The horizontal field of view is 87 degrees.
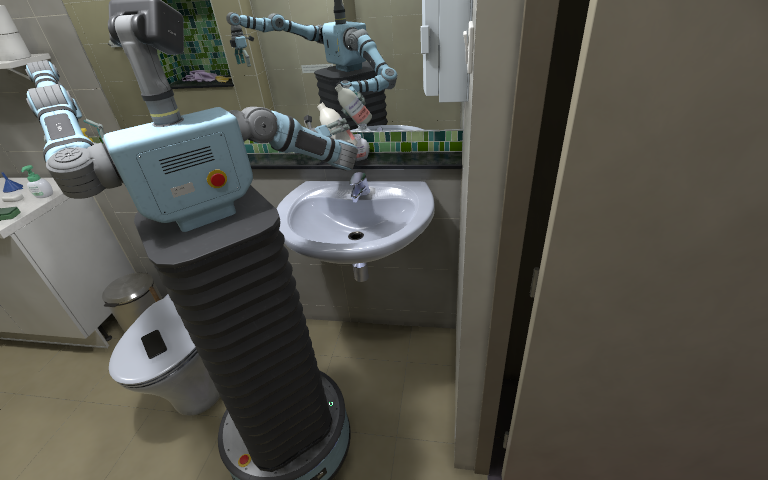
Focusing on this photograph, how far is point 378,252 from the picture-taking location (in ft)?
4.502

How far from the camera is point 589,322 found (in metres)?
1.028

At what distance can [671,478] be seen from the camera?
139.2cm

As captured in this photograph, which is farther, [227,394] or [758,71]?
[227,394]

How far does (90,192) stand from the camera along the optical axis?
2.945 feet

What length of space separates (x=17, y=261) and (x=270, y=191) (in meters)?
1.227

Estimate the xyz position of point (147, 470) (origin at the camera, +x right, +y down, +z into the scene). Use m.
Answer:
(-1.008, 0.982, 1.712)

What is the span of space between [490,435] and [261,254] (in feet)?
3.416

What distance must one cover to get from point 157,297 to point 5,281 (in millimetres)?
711

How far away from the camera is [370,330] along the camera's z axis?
226.8 centimetres

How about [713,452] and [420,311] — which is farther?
[420,311]

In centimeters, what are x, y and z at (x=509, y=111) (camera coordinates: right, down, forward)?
(24.9, -25.5, 79.6)

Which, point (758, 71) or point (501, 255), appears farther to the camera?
point (501, 255)

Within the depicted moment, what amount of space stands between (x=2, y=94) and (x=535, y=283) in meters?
2.552

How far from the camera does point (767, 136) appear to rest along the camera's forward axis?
28.44 inches

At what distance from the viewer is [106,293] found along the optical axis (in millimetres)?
2120

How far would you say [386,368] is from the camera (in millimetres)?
2049

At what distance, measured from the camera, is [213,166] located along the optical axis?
96.6 cm

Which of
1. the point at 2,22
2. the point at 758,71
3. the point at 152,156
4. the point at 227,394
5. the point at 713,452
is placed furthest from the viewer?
the point at 2,22

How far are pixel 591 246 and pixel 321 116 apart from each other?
3.601 feet

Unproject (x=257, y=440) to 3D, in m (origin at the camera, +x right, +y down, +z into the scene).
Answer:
(-0.416, 0.660, 1.323)

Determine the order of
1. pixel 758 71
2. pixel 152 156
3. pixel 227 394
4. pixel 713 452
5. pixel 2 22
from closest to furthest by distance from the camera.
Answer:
1. pixel 758 71
2. pixel 152 156
3. pixel 227 394
4. pixel 713 452
5. pixel 2 22

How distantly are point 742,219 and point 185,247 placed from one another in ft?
3.957
